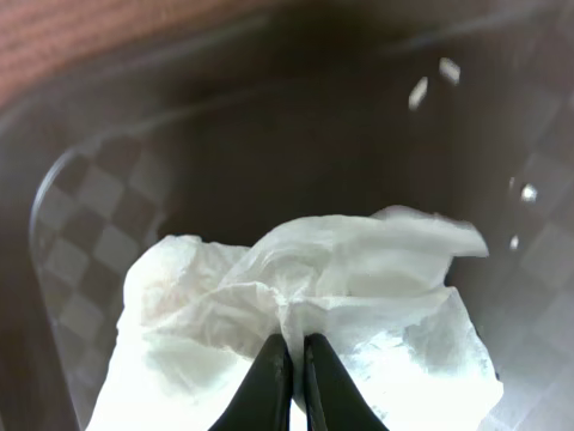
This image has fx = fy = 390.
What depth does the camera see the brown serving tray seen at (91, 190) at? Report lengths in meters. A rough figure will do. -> around 0.11 meters
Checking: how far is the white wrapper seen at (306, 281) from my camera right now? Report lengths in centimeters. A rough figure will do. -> around 10 centimeters
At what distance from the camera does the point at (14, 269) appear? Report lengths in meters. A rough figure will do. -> around 0.12 meters
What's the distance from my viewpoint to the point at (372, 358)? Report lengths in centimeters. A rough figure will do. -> around 10 centimeters
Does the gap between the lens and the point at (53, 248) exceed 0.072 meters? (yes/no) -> yes
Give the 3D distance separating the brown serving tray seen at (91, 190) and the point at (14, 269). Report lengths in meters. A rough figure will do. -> around 0.04 meters
